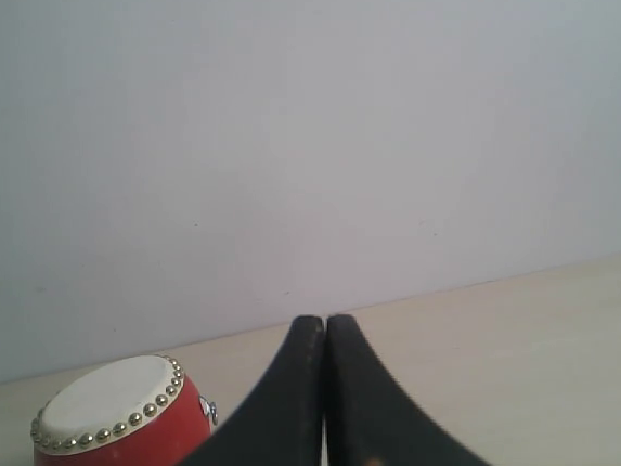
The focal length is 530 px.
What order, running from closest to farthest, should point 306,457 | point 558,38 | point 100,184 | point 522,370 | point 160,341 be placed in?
point 306,457 < point 522,370 < point 558,38 < point 100,184 < point 160,341

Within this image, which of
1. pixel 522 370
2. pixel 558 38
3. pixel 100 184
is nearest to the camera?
pixel 522 370

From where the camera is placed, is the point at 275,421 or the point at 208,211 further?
the point at 208,211

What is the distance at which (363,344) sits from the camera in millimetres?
100

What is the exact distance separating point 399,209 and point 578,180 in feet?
0.729

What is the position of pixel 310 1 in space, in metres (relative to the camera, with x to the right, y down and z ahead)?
(0.000, -0.263, 0.598)

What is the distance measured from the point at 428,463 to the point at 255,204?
62.6cm

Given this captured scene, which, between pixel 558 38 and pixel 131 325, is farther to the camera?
pixel 131 325

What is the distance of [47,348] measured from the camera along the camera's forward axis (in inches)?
30.19

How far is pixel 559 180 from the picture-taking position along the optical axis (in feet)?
2.165

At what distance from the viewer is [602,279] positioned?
66.5cm

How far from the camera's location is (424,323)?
65.8 cm

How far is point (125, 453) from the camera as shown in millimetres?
410

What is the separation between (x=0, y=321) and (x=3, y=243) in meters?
0.117

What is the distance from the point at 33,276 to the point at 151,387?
1.249 feet

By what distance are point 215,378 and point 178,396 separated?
0.209 m

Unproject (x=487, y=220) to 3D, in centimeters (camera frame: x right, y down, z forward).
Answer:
(22.6, -1.6, 68.1)

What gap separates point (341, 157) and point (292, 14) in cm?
17.7

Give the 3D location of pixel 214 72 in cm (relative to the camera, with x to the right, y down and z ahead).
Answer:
(-11.4, -19.1, 62.8)

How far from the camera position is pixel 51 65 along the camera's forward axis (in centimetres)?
63.3

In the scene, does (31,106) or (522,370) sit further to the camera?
(31,106)

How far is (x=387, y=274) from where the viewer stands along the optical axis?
711 millimetres

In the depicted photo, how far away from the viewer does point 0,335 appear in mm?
762
